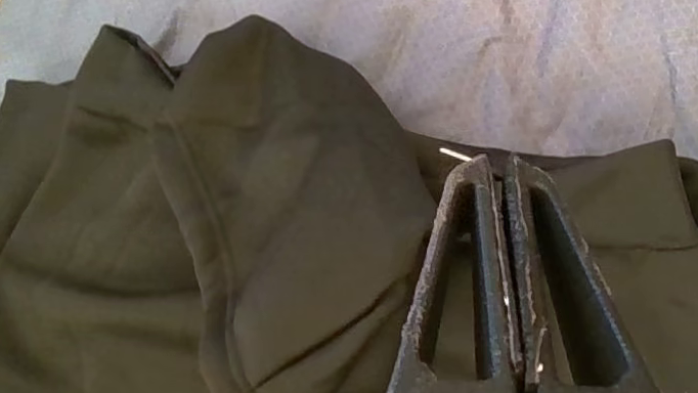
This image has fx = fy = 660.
Which one is more in the foreground, the spot at (82, 115) or the spot at (628, 0)? Answer in JSON.
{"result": "spot at (628, 0)"}
Guess how far the spot at (418, 93) is from the lens. (Unit: m) Answer in JSON.
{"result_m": 0.473}
Which of the spot at (174, 41) and the spot at (672, 302) is at the greater distance from the camera? Answer in JSON.
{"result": "spot at (174, 41)"}
